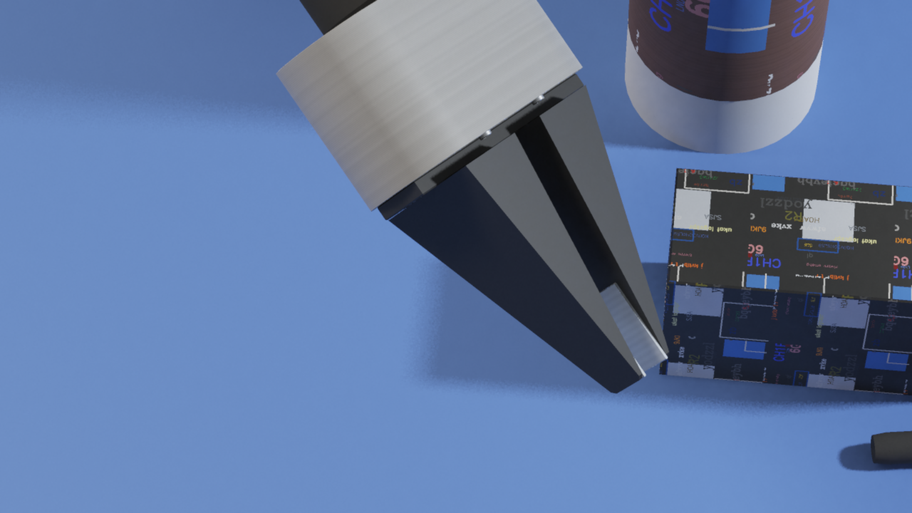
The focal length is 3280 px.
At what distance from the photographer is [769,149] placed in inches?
58.33

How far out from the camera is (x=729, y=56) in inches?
55.91

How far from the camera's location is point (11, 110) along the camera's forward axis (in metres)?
1.496

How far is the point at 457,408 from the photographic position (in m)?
1.406

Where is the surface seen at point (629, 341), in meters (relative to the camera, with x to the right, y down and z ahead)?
(0.064, 0.031, 1.210)

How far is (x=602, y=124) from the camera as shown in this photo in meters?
1.490

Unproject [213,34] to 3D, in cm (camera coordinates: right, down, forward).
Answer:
(-11.2, -10.3, 151.9)

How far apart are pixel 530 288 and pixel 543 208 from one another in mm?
30

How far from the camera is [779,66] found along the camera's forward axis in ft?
4.706

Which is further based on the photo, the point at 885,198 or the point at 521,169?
the point at 885,198

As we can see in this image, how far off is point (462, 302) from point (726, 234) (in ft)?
0.436

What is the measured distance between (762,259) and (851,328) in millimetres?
48

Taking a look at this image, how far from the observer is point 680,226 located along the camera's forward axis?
1370 mm

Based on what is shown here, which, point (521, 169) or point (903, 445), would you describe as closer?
point (521, 169)

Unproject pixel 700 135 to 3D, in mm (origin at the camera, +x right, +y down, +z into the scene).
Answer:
(109, -54, 1471)

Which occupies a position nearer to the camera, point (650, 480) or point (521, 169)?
point (521, 169)

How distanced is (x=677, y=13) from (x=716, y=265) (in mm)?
120

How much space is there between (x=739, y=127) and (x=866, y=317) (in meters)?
0.139

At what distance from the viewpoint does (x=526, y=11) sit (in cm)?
120.8

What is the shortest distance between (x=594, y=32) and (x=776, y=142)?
0.103 meters

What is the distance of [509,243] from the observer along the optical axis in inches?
46.24
